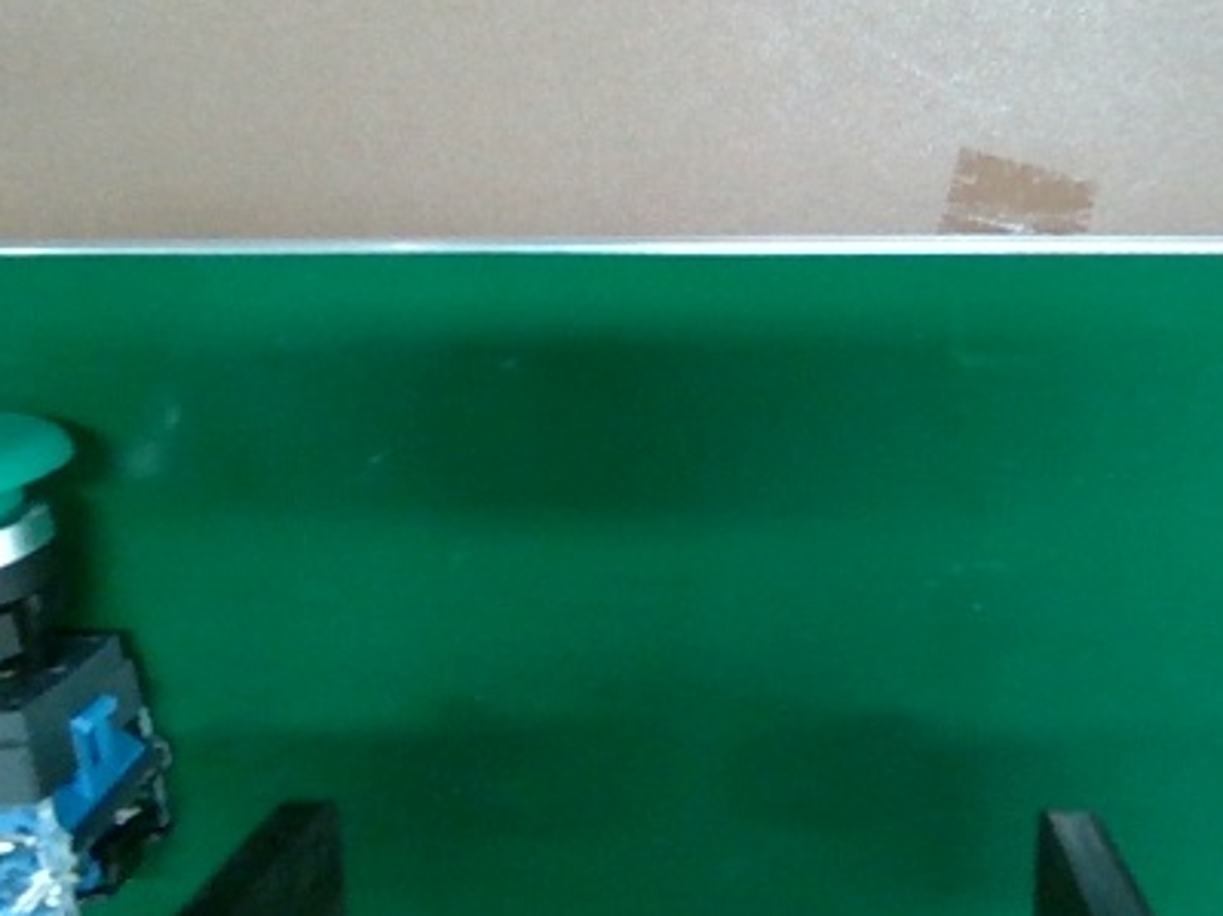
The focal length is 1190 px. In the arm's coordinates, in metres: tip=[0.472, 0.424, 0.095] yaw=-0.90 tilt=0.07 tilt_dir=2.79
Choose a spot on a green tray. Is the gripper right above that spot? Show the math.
Green tray: at (691, 605)
Going straight down, the gripper lands at: (721, 746)
Offset right in the picture ≈ -0.004 m
Offset up in the picture ≈ 0.024 m
Picture right, in the arm's axes = (cos(yaw), sin(yaw)) = (cos(-0.90), sin(-0.90)) = (0.622, -0.783)
Picture up, in the arm's axes = (-sin(yaw), cos(yaw)) = (0.783, 0.622)
Move = offset right · picture right + offset up · picture up = -0.004 · (0.622, -0.783) + 0.024 · (0.783, 0.622) = (0.016, 0.018) m
Target = tip + move = (0.472, 0.424) + (0.016, 0.018) = (0.488, 0.442) m
Distance to move = √(0.016² + 0.018²) = 0.024 m
Lined up (within 0.02 m)? 0.024 ≥ 0.02, so no
